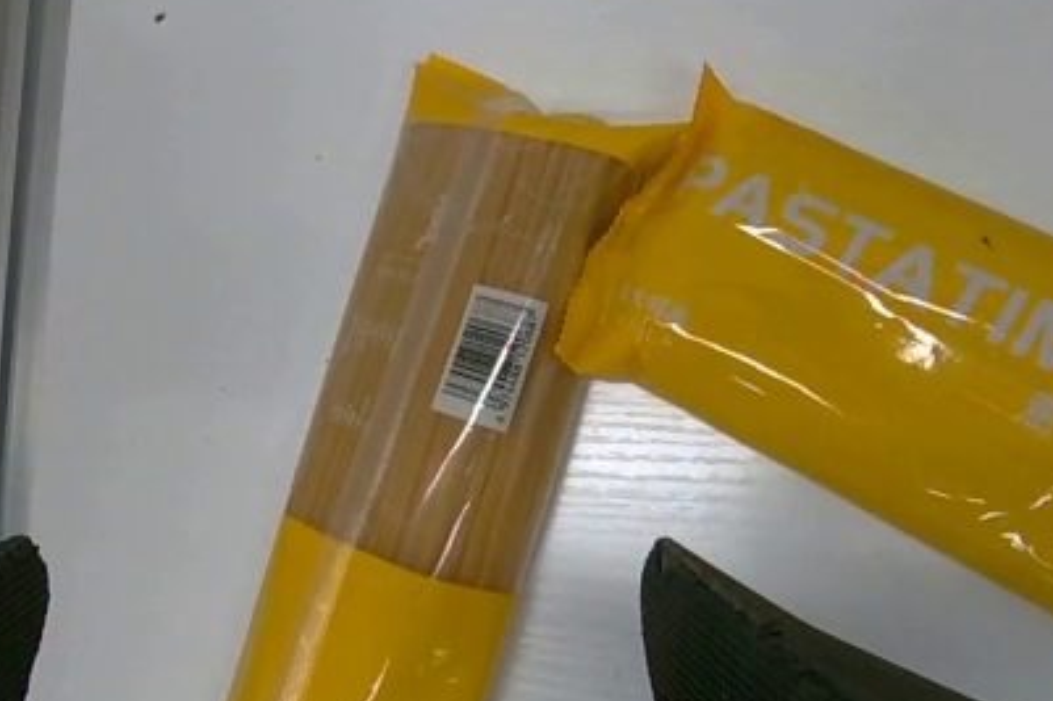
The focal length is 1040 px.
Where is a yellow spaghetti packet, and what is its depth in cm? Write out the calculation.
Location: (988, 384)
Opposite edges: (876, 513), (1013, 220)
Size in the image = √((1013 − 876)² + (513 − 220)²) = 323 px
Physical size ≈ 8.2 cm
Distance from the camera = focal length × physical size ÷ size in the image = 1040 × 8.2 ÷ 323 = 26.4 cm
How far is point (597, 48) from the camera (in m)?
0.322
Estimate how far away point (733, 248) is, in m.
0.281
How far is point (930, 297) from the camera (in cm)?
26.2
